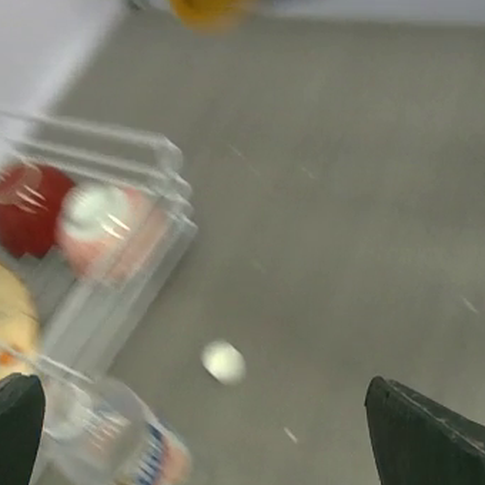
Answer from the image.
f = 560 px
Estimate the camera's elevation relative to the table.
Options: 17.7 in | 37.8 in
17.7 in
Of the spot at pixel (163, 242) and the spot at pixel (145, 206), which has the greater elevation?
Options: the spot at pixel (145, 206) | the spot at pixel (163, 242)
the spot at pixel (145, 206)
